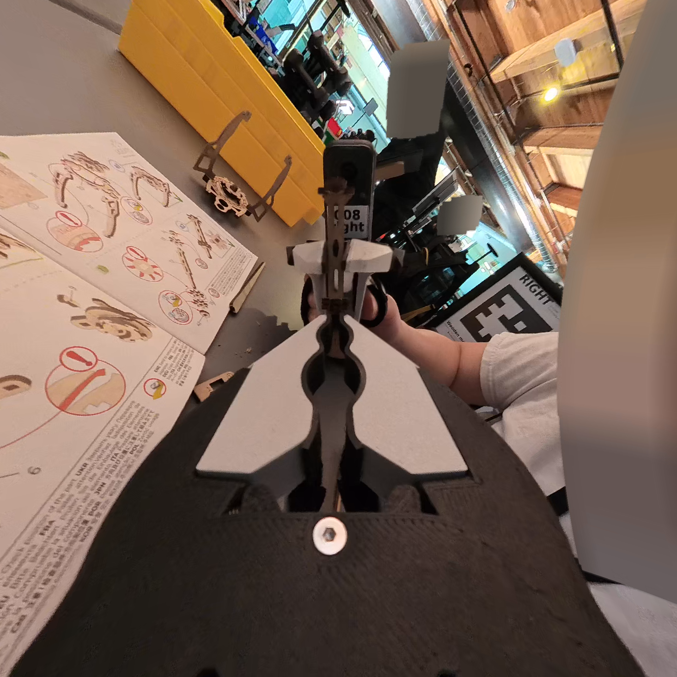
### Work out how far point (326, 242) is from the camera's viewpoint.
It's roughly 0.137 metres from the lens.

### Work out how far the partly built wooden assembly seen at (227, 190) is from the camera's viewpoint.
It's roughly 0.300 metres from the lens.

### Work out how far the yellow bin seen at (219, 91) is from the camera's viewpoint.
It's roughly 0.336 metres from the lens.

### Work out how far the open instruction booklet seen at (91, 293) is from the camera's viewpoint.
It's roughly 0.128 metres from the lens.

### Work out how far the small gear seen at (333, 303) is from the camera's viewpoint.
It's roughly 0.141 metres from the lens.

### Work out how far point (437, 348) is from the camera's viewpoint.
It's roughly 0.398 metres from the lens.

